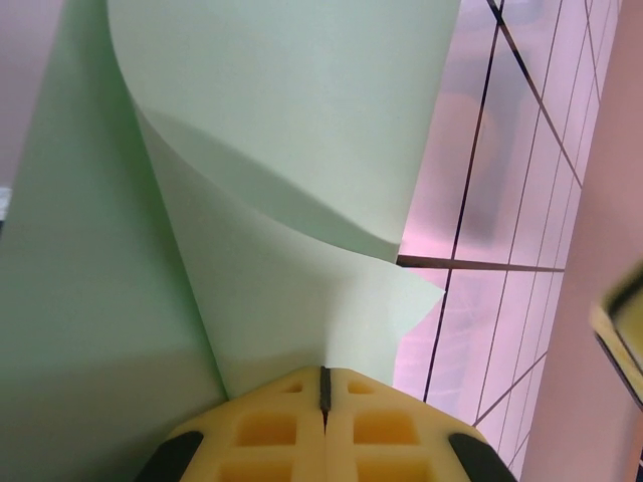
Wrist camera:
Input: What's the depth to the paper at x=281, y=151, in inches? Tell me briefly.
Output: 3.0 inches, roughly.
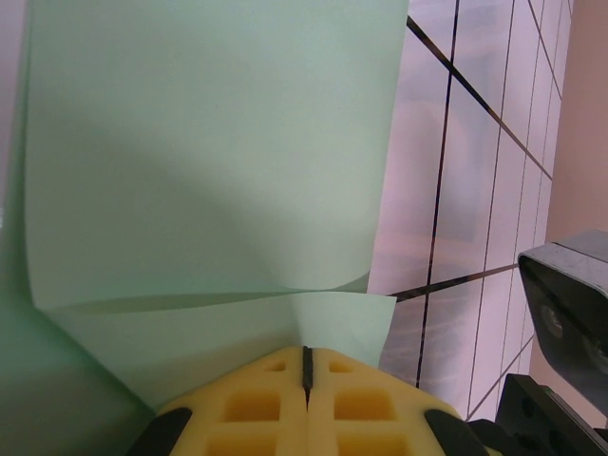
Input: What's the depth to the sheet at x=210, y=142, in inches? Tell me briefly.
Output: 2.9 inches, roughly.
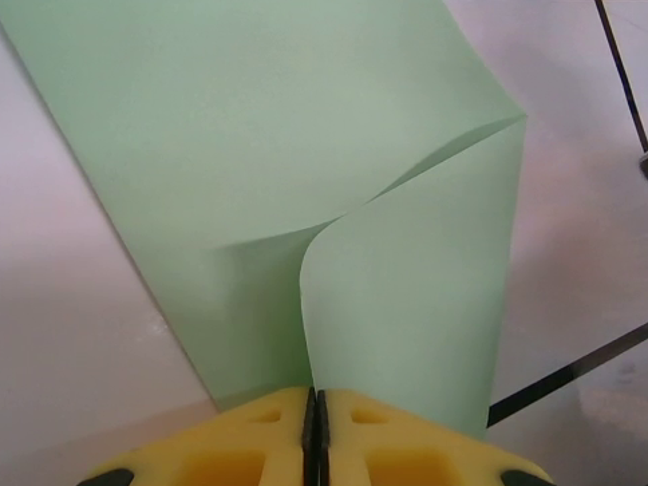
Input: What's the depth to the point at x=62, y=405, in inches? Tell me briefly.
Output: 3.2 inches, roughly.
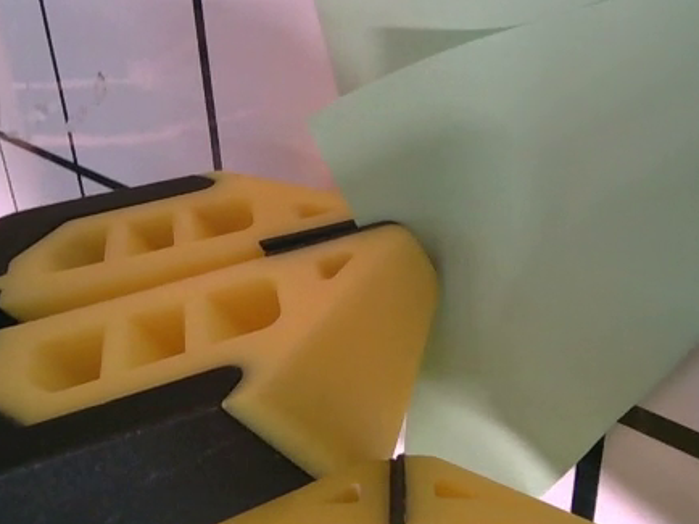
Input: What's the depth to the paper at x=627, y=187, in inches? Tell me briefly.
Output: 3.0 inches, roughly.
